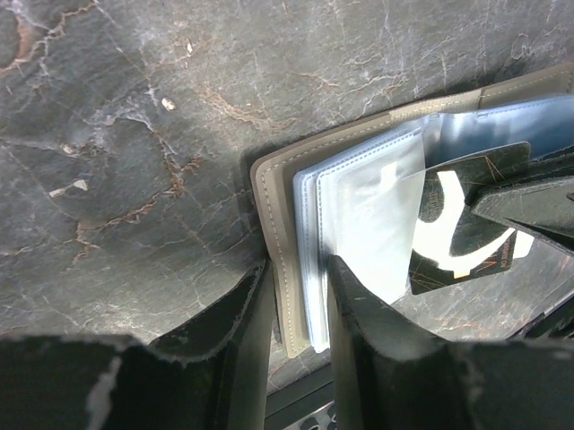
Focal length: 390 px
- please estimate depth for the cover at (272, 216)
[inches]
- The range from the camera to the cover at (272, 216) is 5.3 in.
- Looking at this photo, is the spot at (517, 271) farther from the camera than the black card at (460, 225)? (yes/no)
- Yes
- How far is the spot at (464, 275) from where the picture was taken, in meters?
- The spot at (464, 275) lies at roughly 0.194 m from the camera.
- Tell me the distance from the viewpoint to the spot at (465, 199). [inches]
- Seen from the camera, the spot at (465, 199) lies at a depth of 6.5 in.
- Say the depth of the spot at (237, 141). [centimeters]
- The spot at (237, 141) sits 12.0 cm from the camera.
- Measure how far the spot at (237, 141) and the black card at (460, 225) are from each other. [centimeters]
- As the crow flies, the spot at (237, 141) to the black card at (460, 225) is 11.2 cm.
